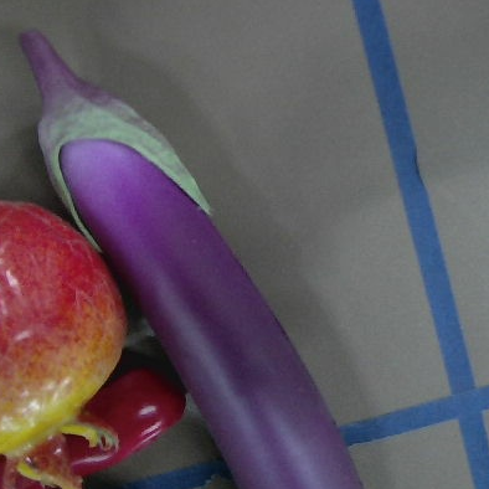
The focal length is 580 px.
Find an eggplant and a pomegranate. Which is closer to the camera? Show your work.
Eggplant: at (196, 308), depth: about 18.2 cm
Pomegranate: at (9, 333), depth: about 14.6 cm
Comparison: 14.6 < 18.2
Closer: pomegranate
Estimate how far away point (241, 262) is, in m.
0.22
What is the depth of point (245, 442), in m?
0.19
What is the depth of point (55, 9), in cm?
20.2
